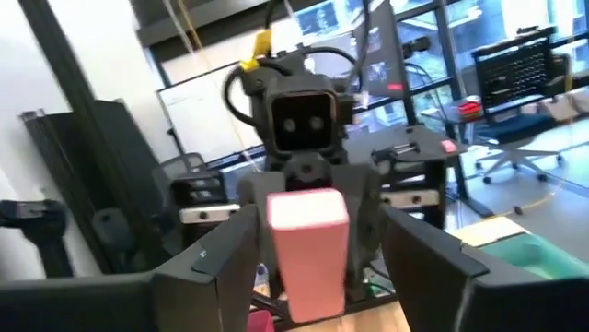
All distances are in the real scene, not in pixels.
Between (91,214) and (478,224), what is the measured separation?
2832 millimetres

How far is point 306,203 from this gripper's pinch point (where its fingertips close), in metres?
0.016

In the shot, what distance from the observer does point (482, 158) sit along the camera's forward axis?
2.991m

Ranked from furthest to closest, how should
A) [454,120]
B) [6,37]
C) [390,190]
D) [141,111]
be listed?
[141,111], [6,37], [454,120], [390,190]

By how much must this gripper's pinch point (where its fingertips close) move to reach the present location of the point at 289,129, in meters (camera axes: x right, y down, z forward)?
(-0.018, -0.043, 0.094)

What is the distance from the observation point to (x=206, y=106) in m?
3.121

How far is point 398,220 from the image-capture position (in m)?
0.092

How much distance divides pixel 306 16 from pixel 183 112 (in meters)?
1.722

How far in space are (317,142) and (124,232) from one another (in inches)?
84.36

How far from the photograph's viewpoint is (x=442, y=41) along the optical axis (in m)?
3.338

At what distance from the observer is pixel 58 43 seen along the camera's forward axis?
48.4 centimetres

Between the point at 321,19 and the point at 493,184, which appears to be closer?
the point at 493,184

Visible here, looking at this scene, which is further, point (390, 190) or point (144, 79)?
point (144, 79)

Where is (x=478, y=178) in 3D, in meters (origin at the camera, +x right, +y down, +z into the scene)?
(1.680, 0.116, 2.810)

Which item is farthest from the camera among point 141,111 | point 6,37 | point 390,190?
point 141,111

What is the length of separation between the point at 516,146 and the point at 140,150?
3478 mm

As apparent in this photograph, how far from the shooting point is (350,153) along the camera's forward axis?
3.980ft

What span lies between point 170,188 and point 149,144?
3.324m

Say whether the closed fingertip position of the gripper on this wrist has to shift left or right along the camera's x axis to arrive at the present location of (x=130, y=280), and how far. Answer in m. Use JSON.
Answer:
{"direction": "left", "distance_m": 0.032}

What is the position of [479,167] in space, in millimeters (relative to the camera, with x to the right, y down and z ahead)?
(1780, 12, 2962)

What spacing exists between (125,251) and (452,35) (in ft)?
12.467

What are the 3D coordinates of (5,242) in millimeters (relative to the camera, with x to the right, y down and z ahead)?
(-2247, 578, 2260)

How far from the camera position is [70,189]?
2.459 meters

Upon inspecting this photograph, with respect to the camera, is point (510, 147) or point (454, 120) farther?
point (510, 147)

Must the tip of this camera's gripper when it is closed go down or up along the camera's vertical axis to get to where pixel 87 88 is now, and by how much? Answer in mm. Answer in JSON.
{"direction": "up", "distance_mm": 153}

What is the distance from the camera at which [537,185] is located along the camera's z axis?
7.799 feet

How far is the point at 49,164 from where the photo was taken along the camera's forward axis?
2419 mm
